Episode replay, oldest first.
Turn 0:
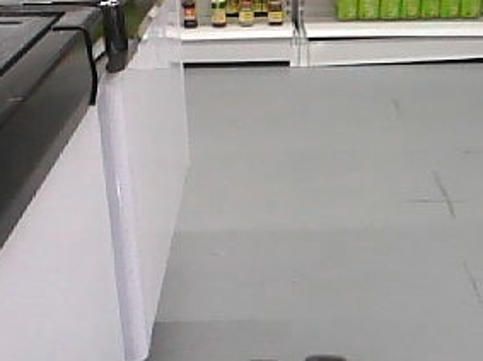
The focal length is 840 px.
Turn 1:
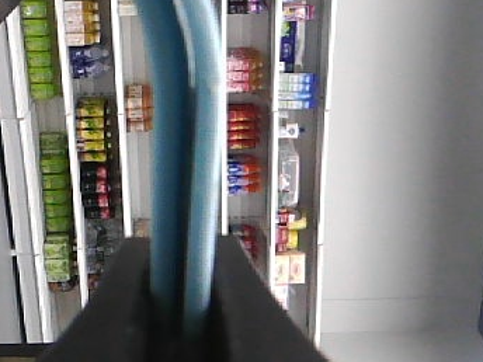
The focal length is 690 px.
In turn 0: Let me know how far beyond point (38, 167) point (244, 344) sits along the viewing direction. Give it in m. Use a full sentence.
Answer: Compared with point (38, 167), point (244, 344) is farther from the lens by 1.11m.
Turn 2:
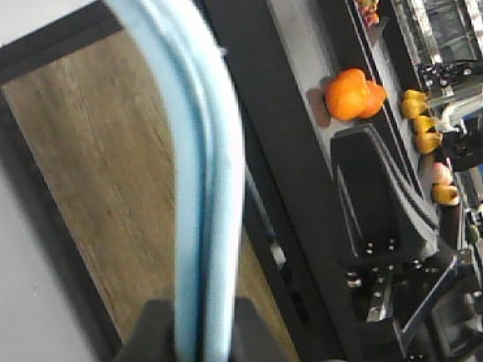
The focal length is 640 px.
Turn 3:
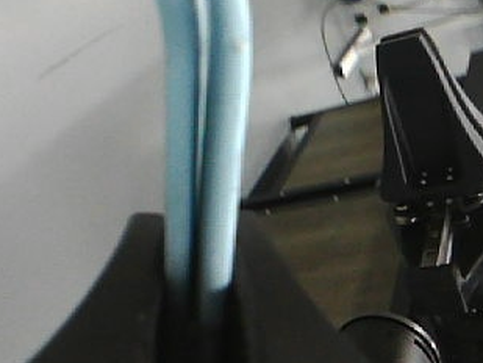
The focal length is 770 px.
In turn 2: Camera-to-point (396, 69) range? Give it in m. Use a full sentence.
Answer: Point (396, 69) has a depth from the camera of 2.57m.
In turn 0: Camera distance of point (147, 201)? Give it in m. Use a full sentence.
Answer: Point (147, 201) appears at a camera distance of 1.25m.
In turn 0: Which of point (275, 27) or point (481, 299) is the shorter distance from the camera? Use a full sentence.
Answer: Between point (275, 27) and point (481, 299), the one more in the foreground is point (481, 299).
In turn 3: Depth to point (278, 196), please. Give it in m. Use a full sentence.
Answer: The estimated depth of point (278, 196) from the camera is 2.35m.
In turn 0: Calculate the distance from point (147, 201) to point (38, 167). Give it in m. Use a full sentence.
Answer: Point (147, 201) and point (38, 167) are 0.56m apart.
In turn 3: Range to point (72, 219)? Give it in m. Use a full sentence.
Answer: Measured from the camera, point (72, 219) is 1.66m away.
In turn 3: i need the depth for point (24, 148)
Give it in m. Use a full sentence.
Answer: The camera's distance to point (24, 148) comes out to 1.56m.
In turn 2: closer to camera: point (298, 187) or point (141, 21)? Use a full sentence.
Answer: Comparing point (298, 187) with point (141, 21), the nearer to the camera is point (141, 21).
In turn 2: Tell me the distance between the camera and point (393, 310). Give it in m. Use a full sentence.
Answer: Seen from the camera, point (393, 310) lies at a depth of 0.37m.
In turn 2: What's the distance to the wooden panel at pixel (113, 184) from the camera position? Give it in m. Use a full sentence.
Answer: The estimated depth of the wooden panel at pixel (113, 184) from the camera is 1.32m.
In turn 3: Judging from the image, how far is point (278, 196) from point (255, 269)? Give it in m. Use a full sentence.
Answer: In the real scene, point (278, 196) and point (255, 269) are separated by 2.25m, point to point.
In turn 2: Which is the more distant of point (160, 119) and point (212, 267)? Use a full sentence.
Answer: Between point (160, 119) and point (212, 267), the greater distance from the camera belongs to point (160, 119).
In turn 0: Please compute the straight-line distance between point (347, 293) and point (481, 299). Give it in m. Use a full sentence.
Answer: The distance separating point (347, 293) and point (481, 299) is roughly 0.32m.
